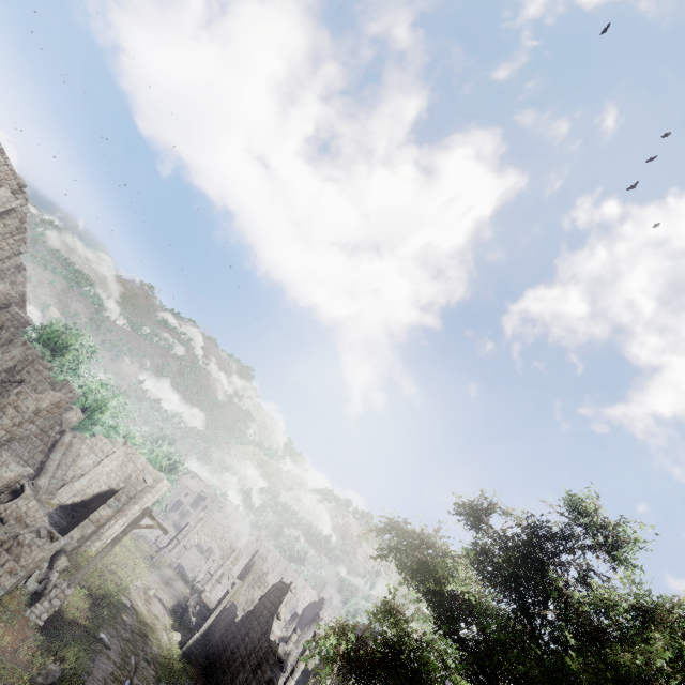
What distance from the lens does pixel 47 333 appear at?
38250 mm

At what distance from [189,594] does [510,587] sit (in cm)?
3753

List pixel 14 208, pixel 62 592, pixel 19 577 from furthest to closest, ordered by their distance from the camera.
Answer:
pixel 14 208 > pixel 62 592 > pixel 19 577

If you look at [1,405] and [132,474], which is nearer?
[1,405]

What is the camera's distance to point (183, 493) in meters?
76.1

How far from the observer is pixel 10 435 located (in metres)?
13.9

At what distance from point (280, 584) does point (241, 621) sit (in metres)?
4.38

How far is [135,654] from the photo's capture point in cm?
1656

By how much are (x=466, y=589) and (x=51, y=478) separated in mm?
28443

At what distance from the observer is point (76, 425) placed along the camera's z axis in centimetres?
3441

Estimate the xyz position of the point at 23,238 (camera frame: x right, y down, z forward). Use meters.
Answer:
(-23.86, -7.79, 25.58)

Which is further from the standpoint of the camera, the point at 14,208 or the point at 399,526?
the point at 14,208

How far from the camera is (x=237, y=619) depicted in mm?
26000

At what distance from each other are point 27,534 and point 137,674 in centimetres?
848

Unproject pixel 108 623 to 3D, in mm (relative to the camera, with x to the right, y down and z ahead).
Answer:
(-11576, 13907, 16953)

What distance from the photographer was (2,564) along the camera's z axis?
12117mm

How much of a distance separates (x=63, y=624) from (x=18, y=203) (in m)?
25.0

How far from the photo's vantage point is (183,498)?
7562 cm

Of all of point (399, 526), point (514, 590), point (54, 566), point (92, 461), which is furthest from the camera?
point (92, 461)

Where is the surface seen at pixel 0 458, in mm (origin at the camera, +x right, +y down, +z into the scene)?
(-16833, 5716, 16859)

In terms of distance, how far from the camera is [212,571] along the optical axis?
135ft

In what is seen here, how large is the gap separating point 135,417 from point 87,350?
12650 millimetres

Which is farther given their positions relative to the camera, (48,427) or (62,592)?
(48,427)
